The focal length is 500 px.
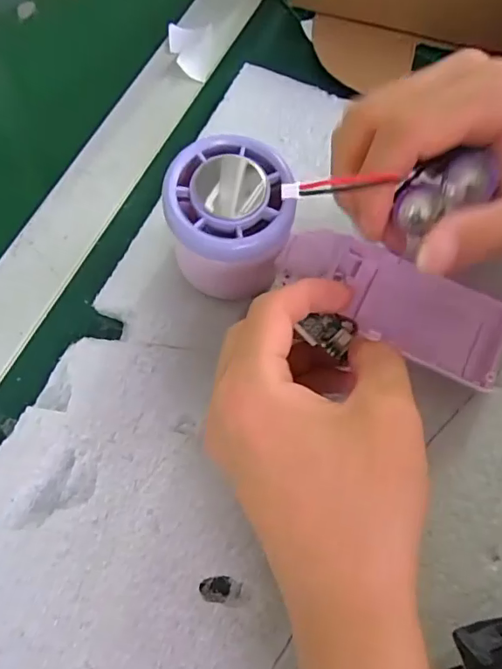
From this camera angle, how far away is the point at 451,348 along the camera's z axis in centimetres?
22.6

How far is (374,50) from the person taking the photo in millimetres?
330

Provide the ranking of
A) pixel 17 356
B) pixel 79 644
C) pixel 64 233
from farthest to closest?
1. pixel 64 233
2. pixel 17 356
3. pixel 79 644

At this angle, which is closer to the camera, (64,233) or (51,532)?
(51,532)

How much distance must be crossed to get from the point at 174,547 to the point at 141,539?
14 millimetres

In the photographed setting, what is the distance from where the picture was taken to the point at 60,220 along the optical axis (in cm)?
28.6

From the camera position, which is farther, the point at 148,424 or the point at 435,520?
the point at 148,424

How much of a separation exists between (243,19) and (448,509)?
324mm

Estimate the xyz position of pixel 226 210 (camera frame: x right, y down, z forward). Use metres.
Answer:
(-0.013, -0.065, 0.272)

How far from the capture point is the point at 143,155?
303 mm

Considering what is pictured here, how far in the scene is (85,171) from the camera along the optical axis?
29.7cm

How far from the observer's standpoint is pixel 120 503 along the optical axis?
0.709 feet

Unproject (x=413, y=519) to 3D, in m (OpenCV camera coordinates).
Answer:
(0.049, 0.056, 0.145)

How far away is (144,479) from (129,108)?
0.735ft

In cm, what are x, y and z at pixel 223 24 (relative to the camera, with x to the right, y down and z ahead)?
(-1.8, -19.9, 34.2)

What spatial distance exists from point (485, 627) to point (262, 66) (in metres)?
0.308

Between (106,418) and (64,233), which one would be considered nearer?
(106,418)

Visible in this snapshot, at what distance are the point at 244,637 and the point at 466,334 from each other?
16.2cm

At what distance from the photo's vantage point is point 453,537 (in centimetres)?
20.5

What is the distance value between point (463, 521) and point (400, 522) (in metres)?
0.082

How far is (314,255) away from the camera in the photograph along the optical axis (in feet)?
0.759

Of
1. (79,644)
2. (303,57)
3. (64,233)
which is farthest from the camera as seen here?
(303,57)

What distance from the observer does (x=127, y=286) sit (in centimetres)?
25.7
